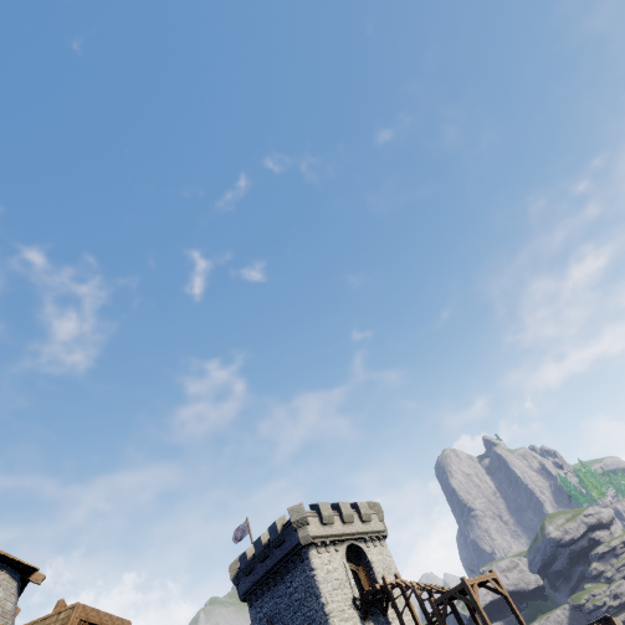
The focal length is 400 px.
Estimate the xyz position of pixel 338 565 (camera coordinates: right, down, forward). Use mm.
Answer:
(2320, 21514, 31347)

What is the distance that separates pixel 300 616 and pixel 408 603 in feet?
28.0

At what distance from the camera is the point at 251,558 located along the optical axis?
3503 cm

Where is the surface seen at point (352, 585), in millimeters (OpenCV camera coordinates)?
(3357, 22565, 30394)

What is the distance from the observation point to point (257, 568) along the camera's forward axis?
3413cm

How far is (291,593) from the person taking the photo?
30.9m

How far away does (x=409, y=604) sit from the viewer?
29.3 meters

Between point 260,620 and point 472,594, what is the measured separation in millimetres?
19585

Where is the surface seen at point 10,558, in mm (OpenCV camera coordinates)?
(-9587, 8124, 12681)

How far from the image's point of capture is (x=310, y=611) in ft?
95.0

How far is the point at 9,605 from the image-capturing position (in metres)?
12.3

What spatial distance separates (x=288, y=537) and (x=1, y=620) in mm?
24121

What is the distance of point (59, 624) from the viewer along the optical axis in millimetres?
9693

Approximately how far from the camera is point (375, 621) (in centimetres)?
2925

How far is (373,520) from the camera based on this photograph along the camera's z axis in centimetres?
3719
